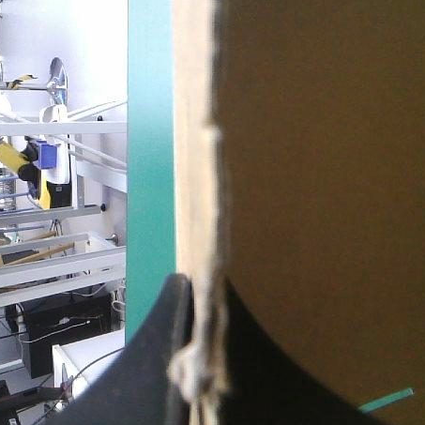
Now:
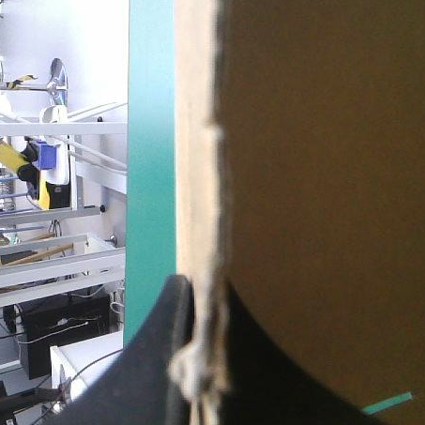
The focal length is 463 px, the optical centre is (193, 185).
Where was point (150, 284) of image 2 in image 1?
[151, 283]
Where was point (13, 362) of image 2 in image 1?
[15, 361]
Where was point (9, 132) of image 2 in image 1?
[9, 132]
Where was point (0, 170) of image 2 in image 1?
[1, 170]
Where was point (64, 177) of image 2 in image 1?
[64, 177]
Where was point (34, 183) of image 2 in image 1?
[34, 182]
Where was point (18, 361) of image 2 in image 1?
[20, 360]
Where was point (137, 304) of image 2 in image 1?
[138, 303]
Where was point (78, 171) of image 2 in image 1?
[78, 170]
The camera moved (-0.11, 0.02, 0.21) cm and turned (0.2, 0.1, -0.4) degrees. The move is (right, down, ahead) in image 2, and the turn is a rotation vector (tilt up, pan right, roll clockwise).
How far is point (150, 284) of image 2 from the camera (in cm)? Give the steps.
Same point in image 1: (151, 283)
Lens distortion: small
Without the rotation = (151, 283) rotated by (-0.2, -0.1, 0.4) degrees = (149, 284)
Disparity in x = 149 - 150 = -1 px, too small to triangulate
Depth by eye: about 60.8 cm
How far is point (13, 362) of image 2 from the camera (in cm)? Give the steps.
Same point in image 1: (15, 361)
Lens distortion: small
Without the rotation = (15, 361) rotated by (-0.2, -0.1, 0.4) degrees = (13, 362)
Disparity in x = 13 - 13 = 0 px, too small to triangulate
Depth by eye: about 251.1 cm
